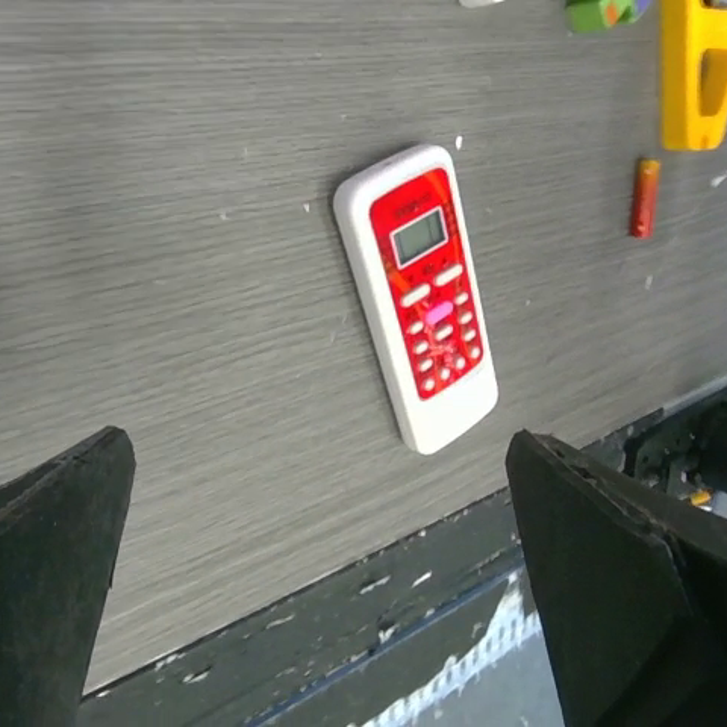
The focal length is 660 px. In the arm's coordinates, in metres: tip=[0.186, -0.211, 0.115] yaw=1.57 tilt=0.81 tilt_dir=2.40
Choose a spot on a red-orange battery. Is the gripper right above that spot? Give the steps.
Red-orange battery: pixel (648, 167)
Going straight down, the gripper lands at: (161, 342)
Offset right in the image ≈ 0.274 m
Offset up in the image ≈ 0.058 m
Image right, in the arm's axes = (cos(yaw), sin(yaw)) = (cos(1.57), sin(1.57)) = (0.001, 1.000)
Image up, in the arm's axes = (-sin(yaw), cos(yaw)) = (-1.000, 0.001)
Move = offset right × image right + offset up × image up = 0.274 × (0.001, 1.000) + 0.058 × (-1.000, 0.001) = (-0.058, 0.274) m
New position = tip + move = (0.186, -0.211) + (-0.058, 0.274) = (0.128, 0.063) m
Distance to move = √((-0.058)² + 0.274²) = 0.280 m
Lined up (within 0.02 m)? 0.280 ≥ 0.02, so no
